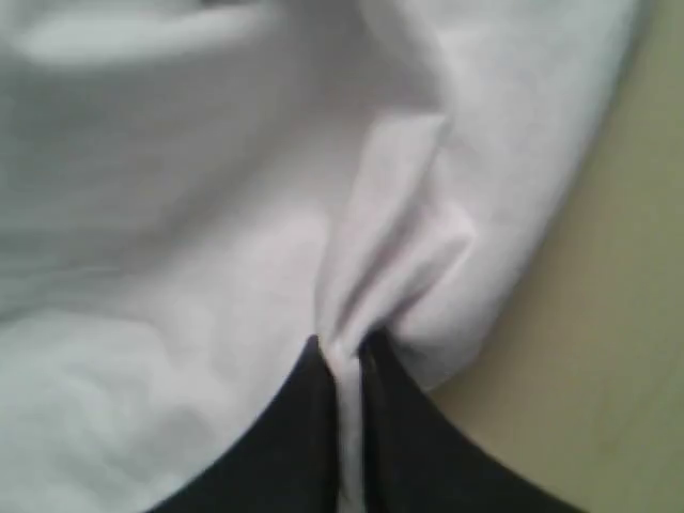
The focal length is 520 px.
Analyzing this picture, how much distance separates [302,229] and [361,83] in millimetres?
45

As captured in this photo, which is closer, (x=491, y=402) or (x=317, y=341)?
(x=317, y=341)

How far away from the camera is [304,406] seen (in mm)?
85

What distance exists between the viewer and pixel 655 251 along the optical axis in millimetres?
141

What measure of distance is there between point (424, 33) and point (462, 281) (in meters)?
0.062

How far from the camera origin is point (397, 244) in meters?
0.128

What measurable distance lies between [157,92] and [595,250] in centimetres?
12.6

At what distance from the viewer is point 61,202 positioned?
0.161 m

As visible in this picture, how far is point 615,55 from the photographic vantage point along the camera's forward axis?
127mm

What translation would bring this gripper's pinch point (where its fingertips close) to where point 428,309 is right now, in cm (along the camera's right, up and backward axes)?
(1.9, 1.4, -0.5)

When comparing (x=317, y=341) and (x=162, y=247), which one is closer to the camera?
(x=317, y=341)

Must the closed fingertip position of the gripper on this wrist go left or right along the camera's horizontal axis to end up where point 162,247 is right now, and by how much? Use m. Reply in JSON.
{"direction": "left", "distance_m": 0.058}

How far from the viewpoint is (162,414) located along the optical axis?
16.8 cm

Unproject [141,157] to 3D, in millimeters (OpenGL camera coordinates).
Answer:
(-58, 22, -154)

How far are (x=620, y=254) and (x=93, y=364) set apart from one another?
0.165 m

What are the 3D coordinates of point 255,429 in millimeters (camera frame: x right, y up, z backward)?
(-13, -29, -79)

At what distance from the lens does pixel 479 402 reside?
6.47 inches

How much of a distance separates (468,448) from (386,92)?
95mm

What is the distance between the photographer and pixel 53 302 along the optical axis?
177 mm

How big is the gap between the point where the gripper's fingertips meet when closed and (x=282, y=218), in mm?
57

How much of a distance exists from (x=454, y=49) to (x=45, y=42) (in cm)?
10.5

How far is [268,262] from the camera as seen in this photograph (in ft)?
0.528

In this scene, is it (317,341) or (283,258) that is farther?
(283,258)

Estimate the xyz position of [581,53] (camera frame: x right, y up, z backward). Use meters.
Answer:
(0.058, 0.043, -0.127)

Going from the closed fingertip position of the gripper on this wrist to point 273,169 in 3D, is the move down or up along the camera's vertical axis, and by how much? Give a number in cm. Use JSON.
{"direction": "up", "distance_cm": 5.1}
